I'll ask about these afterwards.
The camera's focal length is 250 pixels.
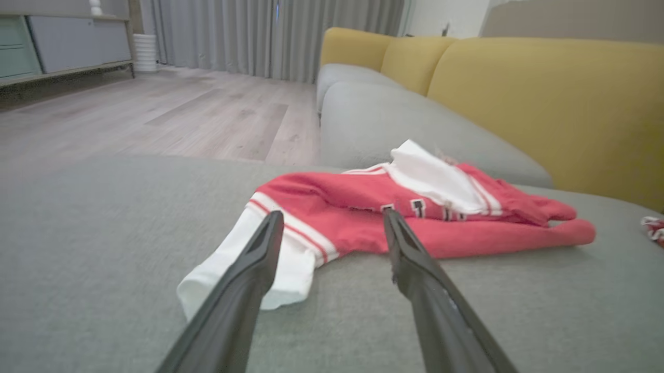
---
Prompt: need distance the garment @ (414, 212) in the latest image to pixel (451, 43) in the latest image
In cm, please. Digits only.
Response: 155.8

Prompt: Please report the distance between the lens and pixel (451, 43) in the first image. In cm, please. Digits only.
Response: 139.4

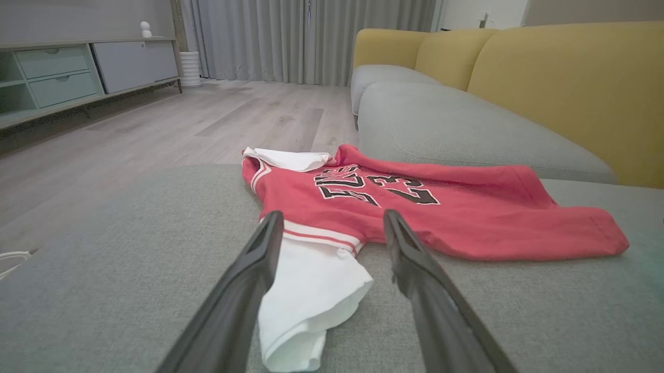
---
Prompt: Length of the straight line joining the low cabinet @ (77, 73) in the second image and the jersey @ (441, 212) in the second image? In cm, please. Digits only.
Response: 218.8

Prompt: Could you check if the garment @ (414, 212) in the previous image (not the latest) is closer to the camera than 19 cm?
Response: no

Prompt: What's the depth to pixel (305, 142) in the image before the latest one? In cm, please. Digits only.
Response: 150.3

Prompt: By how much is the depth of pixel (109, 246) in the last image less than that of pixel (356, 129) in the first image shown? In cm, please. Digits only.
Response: 43.8

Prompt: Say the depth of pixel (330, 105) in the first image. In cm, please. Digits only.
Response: 108.0

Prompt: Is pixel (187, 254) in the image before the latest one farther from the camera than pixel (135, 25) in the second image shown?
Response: no

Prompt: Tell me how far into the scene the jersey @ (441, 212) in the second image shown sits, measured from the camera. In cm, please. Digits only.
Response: 27.4

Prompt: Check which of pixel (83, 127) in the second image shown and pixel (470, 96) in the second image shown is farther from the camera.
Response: pixel (83, 127) in the second image shown

